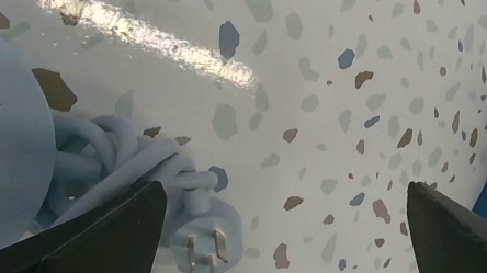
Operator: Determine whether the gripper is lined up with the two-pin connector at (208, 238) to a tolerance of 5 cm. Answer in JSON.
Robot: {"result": false}
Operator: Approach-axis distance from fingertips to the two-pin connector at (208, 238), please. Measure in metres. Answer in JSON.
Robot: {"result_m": 0.012}
